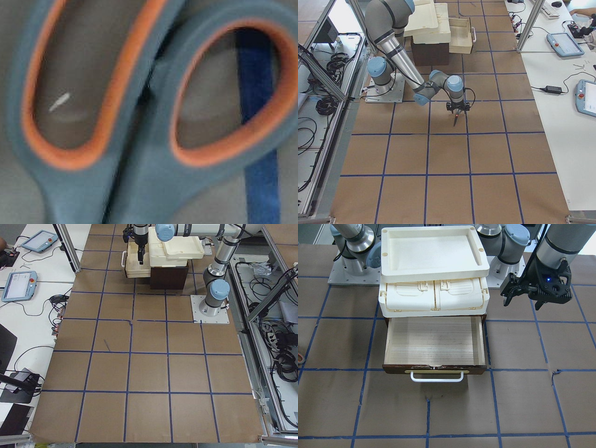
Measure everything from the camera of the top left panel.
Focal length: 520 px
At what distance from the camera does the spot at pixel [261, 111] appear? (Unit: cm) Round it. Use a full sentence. The distance between the lens and the spot at pixel [261, 111] is 15cm.
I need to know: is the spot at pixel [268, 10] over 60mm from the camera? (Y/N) Y
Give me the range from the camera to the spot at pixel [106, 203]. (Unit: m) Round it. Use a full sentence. The range from the camera to the spot at pixel [106, 203] is 0.15m.
